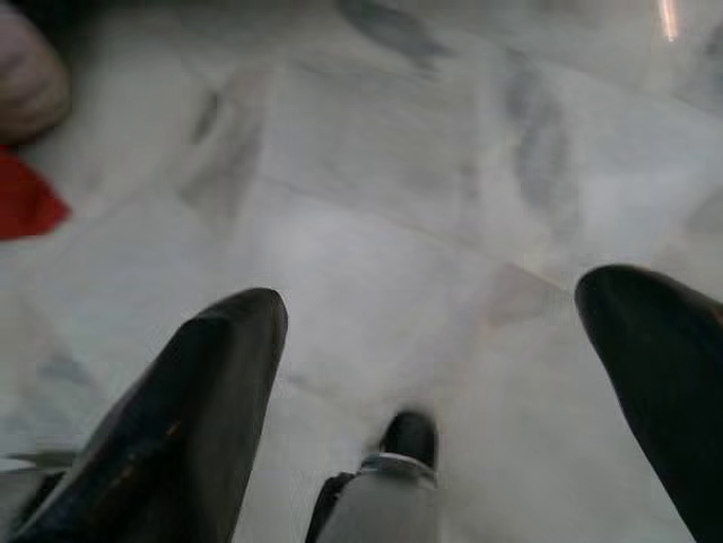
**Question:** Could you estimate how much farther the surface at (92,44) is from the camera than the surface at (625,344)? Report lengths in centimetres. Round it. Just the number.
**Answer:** 77

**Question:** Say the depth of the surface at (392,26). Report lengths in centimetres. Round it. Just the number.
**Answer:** 83

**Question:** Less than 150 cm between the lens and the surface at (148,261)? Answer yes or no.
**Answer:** yes

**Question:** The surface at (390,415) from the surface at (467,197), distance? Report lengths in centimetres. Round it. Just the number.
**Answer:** 35

